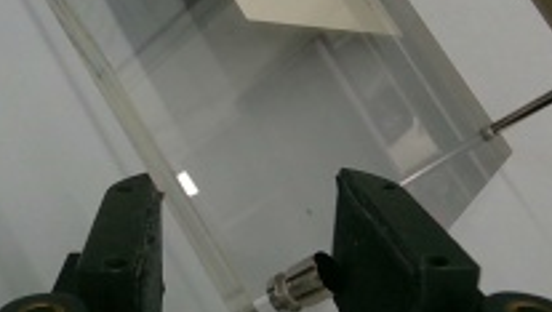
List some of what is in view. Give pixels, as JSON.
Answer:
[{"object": "small metal stud", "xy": [294, 286]}]

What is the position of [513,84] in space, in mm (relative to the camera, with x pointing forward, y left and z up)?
(356, -134, 41)

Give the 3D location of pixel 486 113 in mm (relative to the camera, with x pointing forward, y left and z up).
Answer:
(314, -106, 21)

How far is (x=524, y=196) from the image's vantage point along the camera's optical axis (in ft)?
0.968

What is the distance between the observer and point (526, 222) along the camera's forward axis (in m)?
0.284

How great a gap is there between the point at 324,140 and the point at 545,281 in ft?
0.427

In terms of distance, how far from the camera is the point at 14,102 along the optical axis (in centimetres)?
14.6

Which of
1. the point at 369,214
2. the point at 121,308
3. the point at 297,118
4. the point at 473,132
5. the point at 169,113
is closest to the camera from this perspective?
the point at 121,308

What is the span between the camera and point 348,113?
8.95 inches

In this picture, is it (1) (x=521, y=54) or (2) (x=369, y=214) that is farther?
(1) (x=521, y=54)

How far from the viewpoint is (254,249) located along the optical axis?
0.168 metres

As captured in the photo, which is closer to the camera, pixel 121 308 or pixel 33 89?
pixel 121 308

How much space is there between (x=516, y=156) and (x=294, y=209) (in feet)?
0.560

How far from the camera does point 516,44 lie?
394mm

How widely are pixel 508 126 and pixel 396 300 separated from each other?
249mm

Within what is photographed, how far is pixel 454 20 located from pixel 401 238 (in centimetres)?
29.4

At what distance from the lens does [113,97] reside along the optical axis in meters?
0.165

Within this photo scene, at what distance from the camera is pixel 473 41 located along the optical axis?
0.349m
